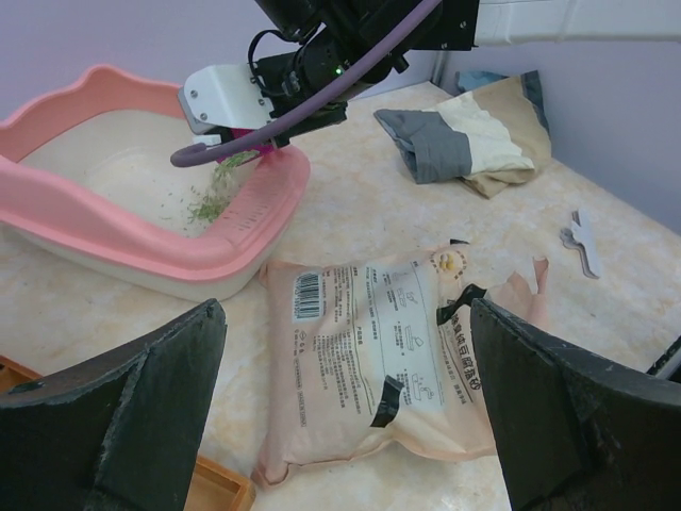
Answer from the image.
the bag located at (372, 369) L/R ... right
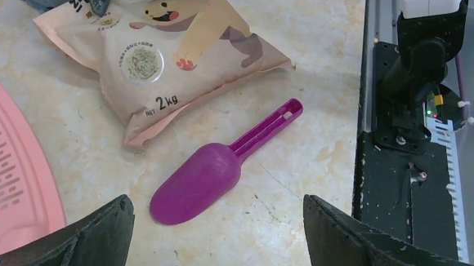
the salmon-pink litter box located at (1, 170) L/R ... left
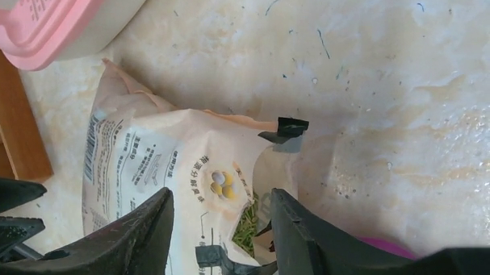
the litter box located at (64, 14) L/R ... left
